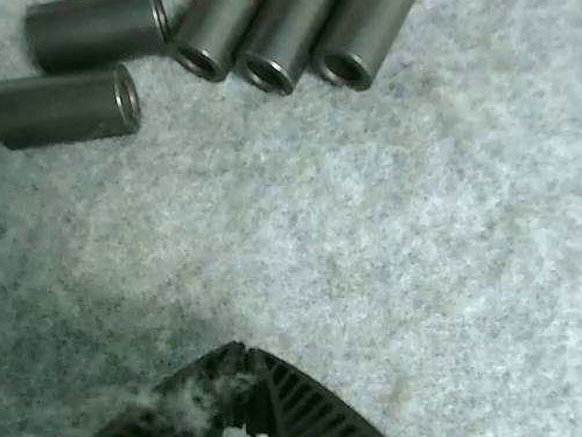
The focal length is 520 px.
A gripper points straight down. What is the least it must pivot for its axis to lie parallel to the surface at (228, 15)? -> Approx. 70 degrees.
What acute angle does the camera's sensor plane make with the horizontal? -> Approx. 14 degrees.
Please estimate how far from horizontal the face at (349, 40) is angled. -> Approx. 14 degrees.
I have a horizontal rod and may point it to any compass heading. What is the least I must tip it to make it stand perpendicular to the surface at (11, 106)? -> Approx. 75 degrees.
